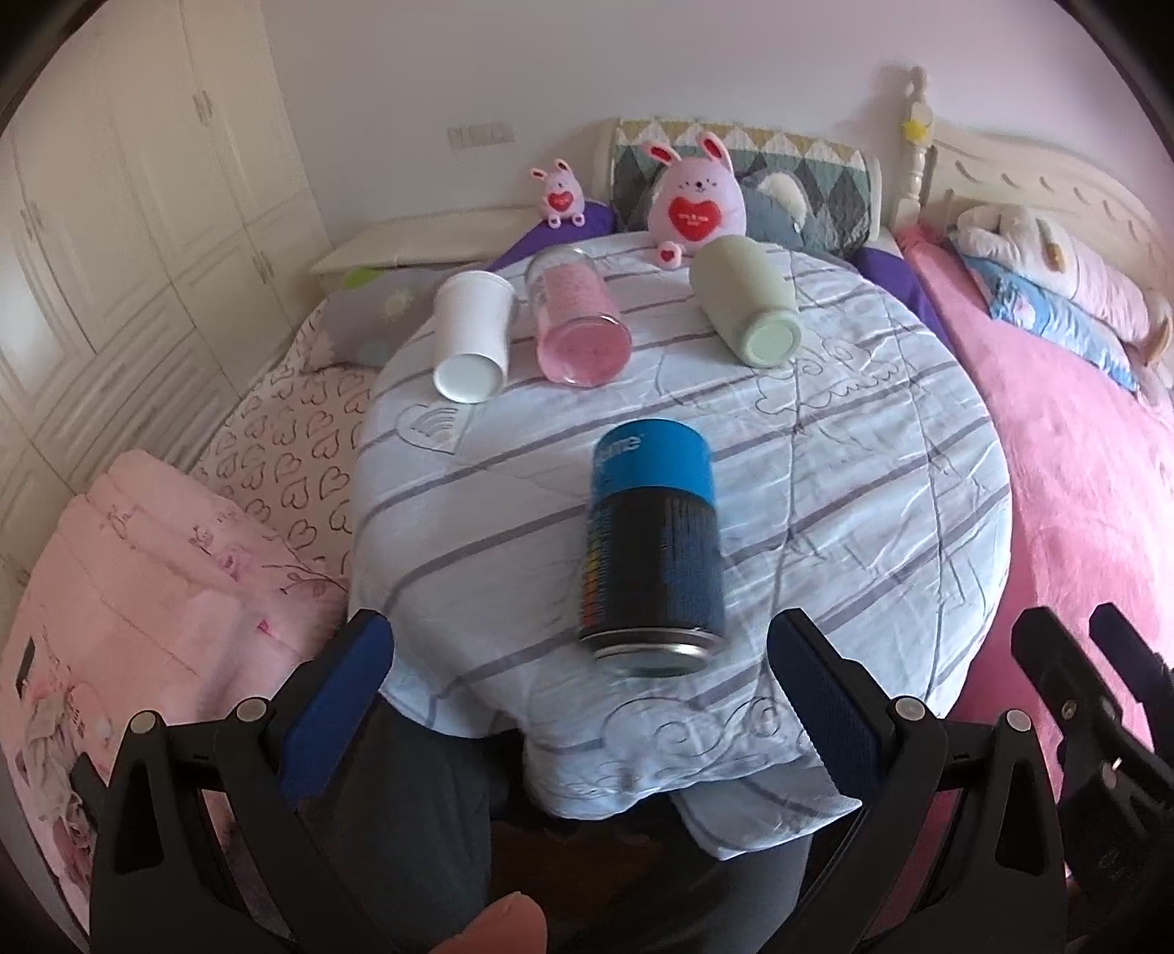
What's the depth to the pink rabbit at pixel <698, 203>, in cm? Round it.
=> 41
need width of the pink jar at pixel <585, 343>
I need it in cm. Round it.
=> 6
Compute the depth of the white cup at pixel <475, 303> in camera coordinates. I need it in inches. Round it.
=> 13
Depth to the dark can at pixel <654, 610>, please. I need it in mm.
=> 166
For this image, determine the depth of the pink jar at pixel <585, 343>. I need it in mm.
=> 307
